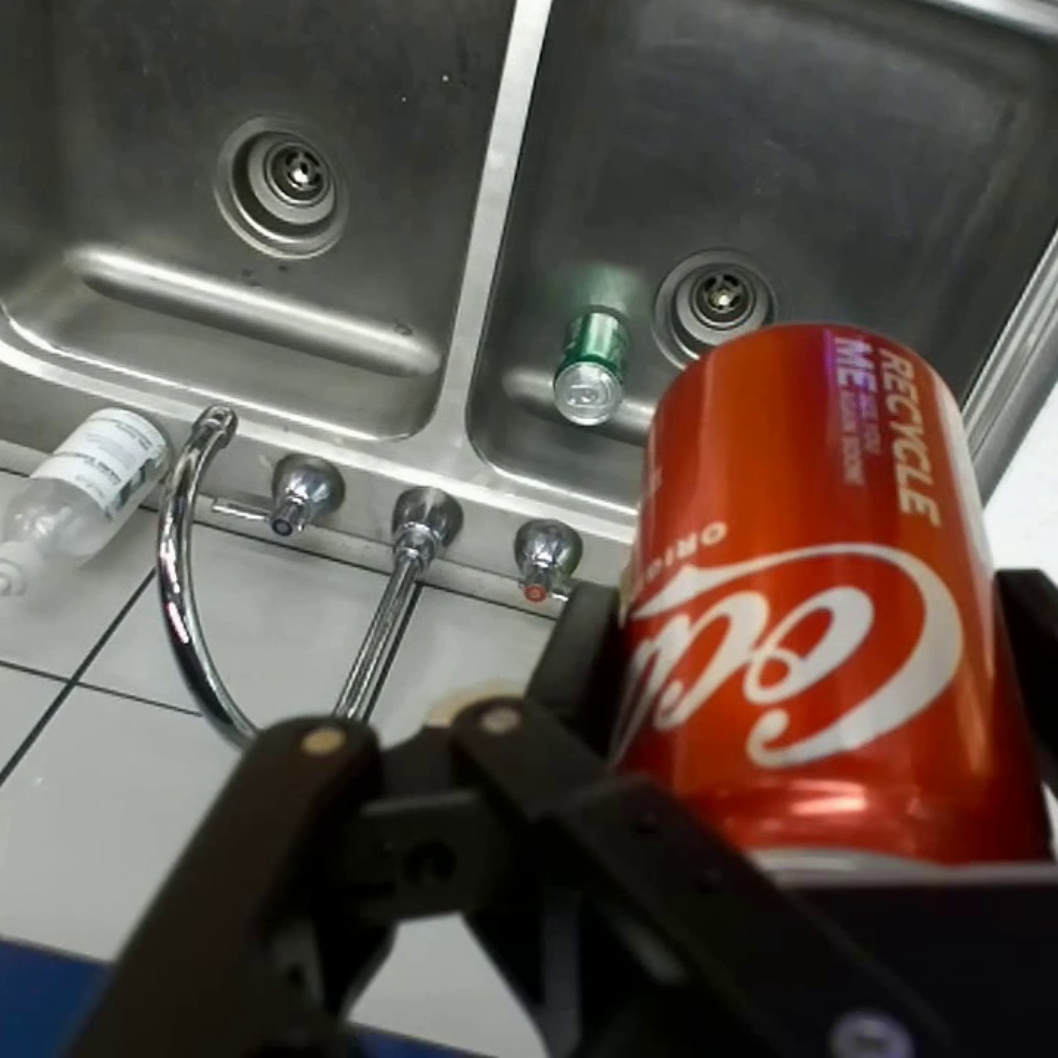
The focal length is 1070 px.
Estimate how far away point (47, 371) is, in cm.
85.9
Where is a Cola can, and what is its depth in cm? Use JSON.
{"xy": [819, 700], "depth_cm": 12.7}
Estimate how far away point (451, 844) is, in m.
0.114
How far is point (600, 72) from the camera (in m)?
0.799
